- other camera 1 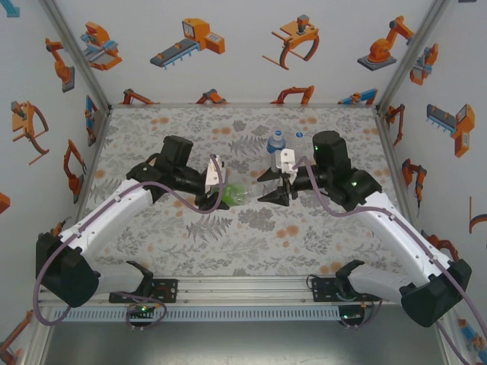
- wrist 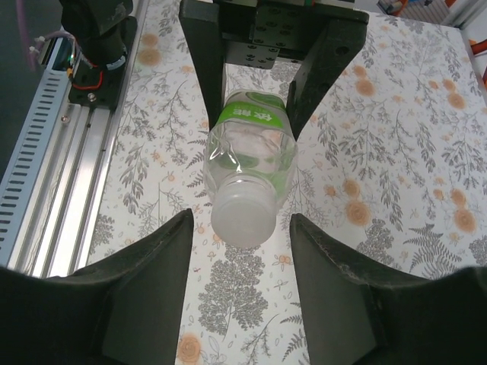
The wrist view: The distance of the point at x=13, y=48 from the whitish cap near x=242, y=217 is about 55.3 cm.
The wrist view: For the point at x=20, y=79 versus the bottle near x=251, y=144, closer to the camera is the bottle near x=251, y=144.
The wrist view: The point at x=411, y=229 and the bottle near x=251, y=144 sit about 40.8 cm from each other.
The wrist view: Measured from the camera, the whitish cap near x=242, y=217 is 14.2 cm away.
